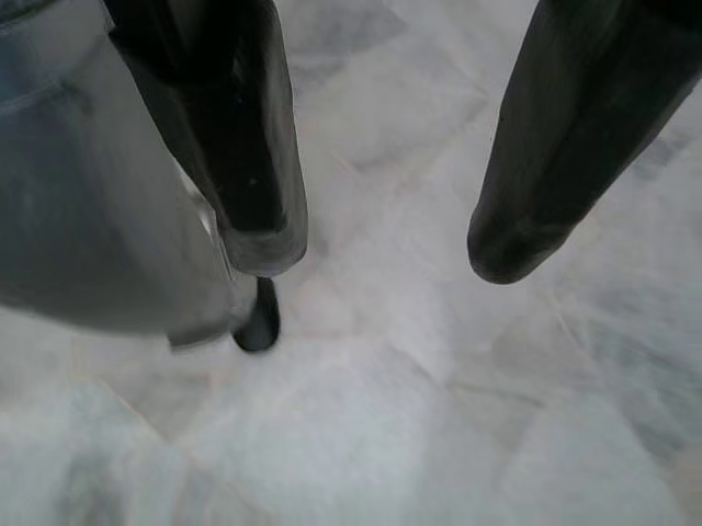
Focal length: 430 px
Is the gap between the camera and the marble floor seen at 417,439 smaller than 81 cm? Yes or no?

yes

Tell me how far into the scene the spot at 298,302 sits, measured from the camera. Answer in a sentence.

In this image, the depth of the spot at 298,302 is roughly 60.3 cm.

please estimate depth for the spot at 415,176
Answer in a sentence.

The distance between the lens and the spot at 415,176 is 65.0 cm.

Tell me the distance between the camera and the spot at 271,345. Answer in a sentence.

The spot at 271,345 appears at a camera distance of 58.9 cm.

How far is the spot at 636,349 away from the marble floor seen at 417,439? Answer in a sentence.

Measured point to point, the spot at 636,349 and the marble floor seen at 417,439 are 35.8 cm apart.

